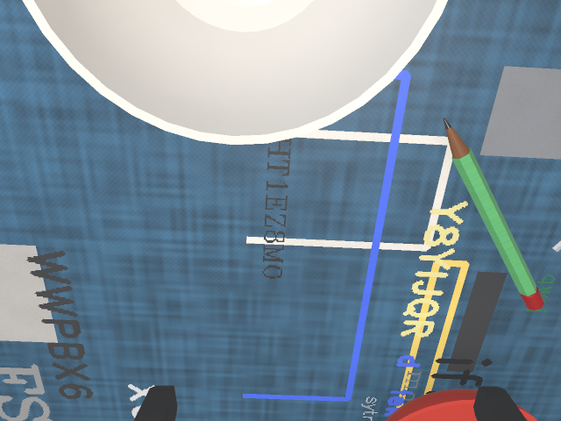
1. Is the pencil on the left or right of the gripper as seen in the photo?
right
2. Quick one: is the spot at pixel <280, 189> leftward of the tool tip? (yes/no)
Yes.
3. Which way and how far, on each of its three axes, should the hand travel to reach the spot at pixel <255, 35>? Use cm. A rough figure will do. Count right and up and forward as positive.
(-2, 8, 9)
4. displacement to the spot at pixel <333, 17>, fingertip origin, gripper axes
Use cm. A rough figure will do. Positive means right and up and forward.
(1, 8, 9)
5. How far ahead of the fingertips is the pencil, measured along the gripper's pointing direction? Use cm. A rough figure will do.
9
